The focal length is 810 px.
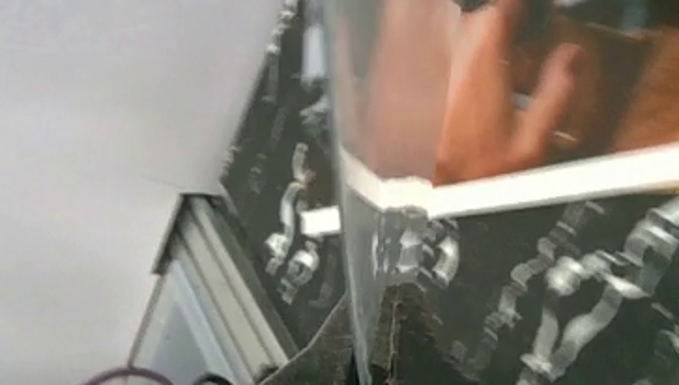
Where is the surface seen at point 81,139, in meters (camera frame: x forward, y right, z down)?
(0.686, -0.208, -0.043)

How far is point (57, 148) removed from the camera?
0.682 metres

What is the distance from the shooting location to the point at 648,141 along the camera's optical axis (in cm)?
35.8

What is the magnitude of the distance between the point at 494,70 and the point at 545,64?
1.40 inches

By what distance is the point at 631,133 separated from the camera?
1.197 feet

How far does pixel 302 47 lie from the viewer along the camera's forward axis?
0.616 metres

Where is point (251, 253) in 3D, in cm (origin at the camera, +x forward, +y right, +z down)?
(66.3, -6.8, 4.9)

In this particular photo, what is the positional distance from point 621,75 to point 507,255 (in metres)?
0.114

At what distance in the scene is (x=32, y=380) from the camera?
0.824m

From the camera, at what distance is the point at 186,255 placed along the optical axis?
767 millimetres

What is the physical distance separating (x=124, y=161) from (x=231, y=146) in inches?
3.64

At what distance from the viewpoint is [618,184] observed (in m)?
0.369

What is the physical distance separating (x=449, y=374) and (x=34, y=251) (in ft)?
2.289

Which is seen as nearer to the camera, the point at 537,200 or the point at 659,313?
the point at 659,313

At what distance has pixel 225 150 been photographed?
0.721 metres

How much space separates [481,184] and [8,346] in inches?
21.05

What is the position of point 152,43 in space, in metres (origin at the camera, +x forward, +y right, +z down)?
(0.659, -0.145, -0.117)

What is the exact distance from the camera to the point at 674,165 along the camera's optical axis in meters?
0.344

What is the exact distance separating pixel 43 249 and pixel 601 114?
53.1 centimetres
